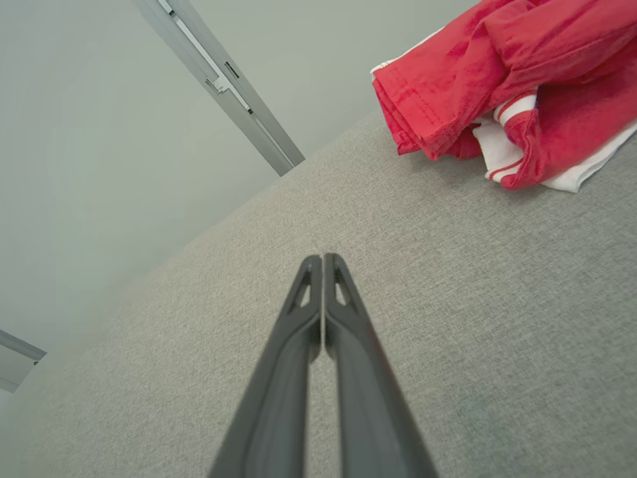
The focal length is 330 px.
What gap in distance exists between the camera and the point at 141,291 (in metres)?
0.460

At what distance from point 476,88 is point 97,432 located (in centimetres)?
41.2

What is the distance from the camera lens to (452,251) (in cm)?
20.2

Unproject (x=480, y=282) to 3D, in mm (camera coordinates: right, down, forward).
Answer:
(89, 24, 181)

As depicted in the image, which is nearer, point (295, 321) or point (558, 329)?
point (295, 321)

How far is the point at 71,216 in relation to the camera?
758 mm

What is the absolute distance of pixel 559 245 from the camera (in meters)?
0.170

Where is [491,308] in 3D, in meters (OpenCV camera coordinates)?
(0.089, 0.036, 0.170)

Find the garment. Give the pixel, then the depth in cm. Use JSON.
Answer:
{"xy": [537, 86], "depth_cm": 18.2}

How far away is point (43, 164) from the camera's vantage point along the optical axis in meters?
0.680

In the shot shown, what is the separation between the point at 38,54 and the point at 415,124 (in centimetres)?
72.3

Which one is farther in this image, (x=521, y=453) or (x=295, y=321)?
(x=521, y=453)

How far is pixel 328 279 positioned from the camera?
0.297 feet

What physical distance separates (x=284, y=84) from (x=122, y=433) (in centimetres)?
63.3

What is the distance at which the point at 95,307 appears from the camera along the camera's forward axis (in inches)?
36.28

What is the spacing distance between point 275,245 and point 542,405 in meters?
0.237

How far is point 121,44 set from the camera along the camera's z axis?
0.580 m

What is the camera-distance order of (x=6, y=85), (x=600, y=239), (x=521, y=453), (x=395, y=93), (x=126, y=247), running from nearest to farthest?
(x=521, y=453) → (x=600, y=239) → (x=395, y=93) → (x=6, y=85) → (x=126, y=247)
